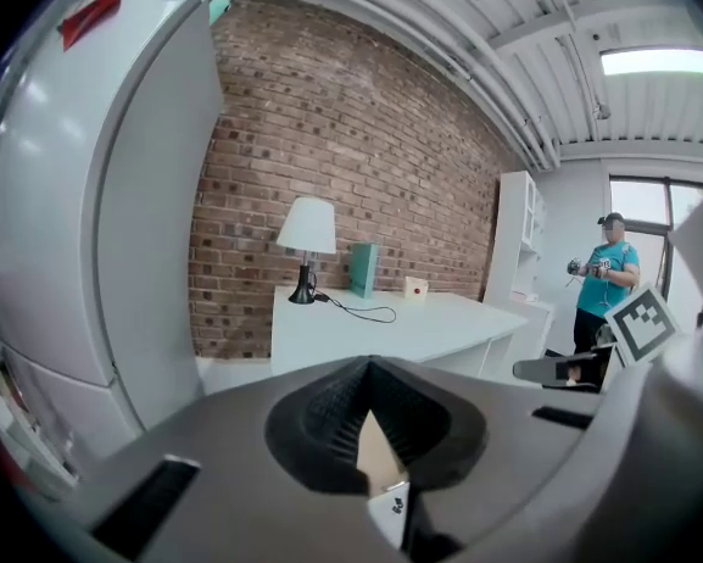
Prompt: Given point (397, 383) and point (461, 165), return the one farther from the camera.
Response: point (461, 165)

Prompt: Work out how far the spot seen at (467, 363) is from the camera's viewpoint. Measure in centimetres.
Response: 72.6 centimetres

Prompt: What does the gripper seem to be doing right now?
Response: It seems to be holding a small pale object between its dark jaws, though the goal of the task isn't clear.

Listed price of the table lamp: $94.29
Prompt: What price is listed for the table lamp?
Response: The table lamp is listed at $94.29.

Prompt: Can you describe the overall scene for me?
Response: This is a wide, distorted view of an indoor room, with a gripper in the foreground and a white surface against a wall behind it. A tall pale cabinet or appliance stands on the left, and a person stands near a window on the right. Pipes and beams run along the white ceiling.

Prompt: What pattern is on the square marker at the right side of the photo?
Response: It has a black-and-white pattern of blocky squares, like a printed tracking tag.

